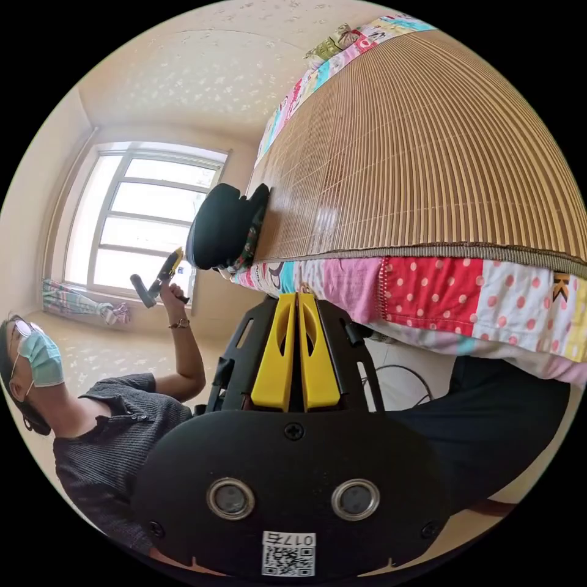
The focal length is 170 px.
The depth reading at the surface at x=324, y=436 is 1.7 inches.
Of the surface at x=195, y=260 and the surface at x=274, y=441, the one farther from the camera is the surface at x=195, y=260.
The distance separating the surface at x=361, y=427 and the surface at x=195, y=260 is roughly 34.2 inches.
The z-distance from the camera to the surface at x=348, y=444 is 1.6 inches.
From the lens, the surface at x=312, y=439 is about 1.6 inches away.
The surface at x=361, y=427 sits 1.7 inches from the camera.
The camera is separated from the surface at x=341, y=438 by 1.6 inches.
